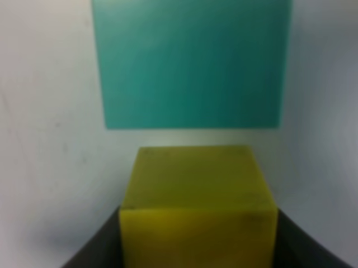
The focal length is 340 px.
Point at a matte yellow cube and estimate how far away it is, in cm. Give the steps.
Location: (198, 207)
Endpoints: (121, 206), (276, 206)
Apparent size = 276 − 121 = 155 px
Actual size ≈ 4.3 cm
Depth = focal length × actual size / apparent size = 340 × 4.3 / 155 = 9.4 cm
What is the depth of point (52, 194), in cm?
12.3
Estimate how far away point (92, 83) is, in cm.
11.2
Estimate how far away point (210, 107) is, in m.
0.115
